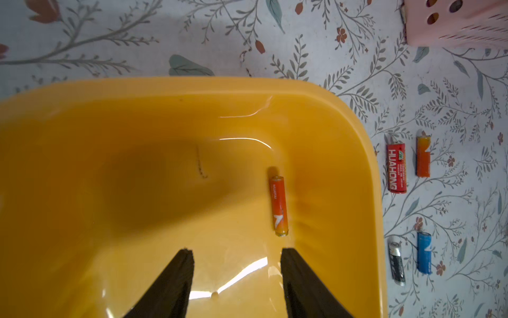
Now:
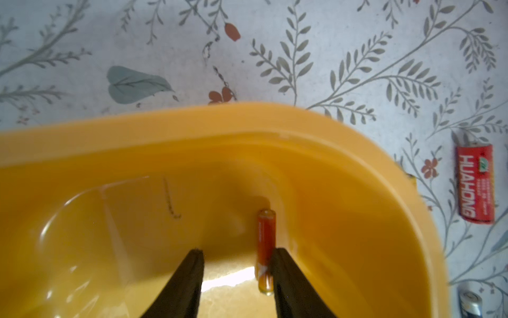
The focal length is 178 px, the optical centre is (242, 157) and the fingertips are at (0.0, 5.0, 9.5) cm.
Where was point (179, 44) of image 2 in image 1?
[224, 48]
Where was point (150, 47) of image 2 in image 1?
[203, 46]
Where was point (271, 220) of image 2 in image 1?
[280, 183]
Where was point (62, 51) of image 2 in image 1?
[135, 36]
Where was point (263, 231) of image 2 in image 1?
[276, 191]
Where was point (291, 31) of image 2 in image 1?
[297, 54]
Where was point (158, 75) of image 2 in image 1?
[207, 67]
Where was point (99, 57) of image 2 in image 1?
[165, 46]
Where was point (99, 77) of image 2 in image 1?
[163, 60]
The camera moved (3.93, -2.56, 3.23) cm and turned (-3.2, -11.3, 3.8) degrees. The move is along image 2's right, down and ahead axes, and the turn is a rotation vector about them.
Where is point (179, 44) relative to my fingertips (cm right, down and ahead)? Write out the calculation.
Same point in image 1: (224, 48)
Lens distortion: small
With the camera's turn undone = (224, 48) rotated by (3.2, 11.3, -3.8) degrees = (251, 35)
Parallax in x = 251 - 179 = 72 px
Pixels from centre = 251 - 242 = 9 px
Depth = (focal length · move right - pixels from centre · move ahead) / parallax = (178 · 3.93 - 9 · 3.23) / 72 = (699.54 - 29.07) / 72 = 670.47 / 72 = 9.3 cm
Right of the camera ≈ -3.3 cm
Down from the camera ≈ -5.5 cm
Offset = (right, down, depth) - fingertips = (-3.3, -5.5, 9.3) - (0.0, 5.0, 9.5) = (-3.3, -10.5, -0.2) cm
Would the fingertips close on that exact spot? no
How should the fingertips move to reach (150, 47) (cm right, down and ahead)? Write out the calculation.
Same point in image 1: (203, 46)
Lens distortion: small
With the camera's turn undone = (203, 46) rotated by (3.2, 11.3, -3.8) degrees = (230, 37)
Parallax in x = 230 - 150 = 80 px
Pixels from centre = 230 - 242 = -12 px
Depth = (focal length · move right - pixels from centre · move ahead) / parallax = (178 · 3.93 - (-12) · 3.23) / 80 = (699.54 - (-38.76)) / 80 = 738.3 / 80 = 9.2 cm
Right of the camera ≈ -4.7 cm
Down from the camera ≈ -5.3 cm
Offset = (right, down, depth) - fingertips = (-4.7, -5.3, 9.2) - (0.0, 5.0, 9.5) = (-4.7, -10.3, -0.3) cm
Would the fingertips close on that exact spot? no
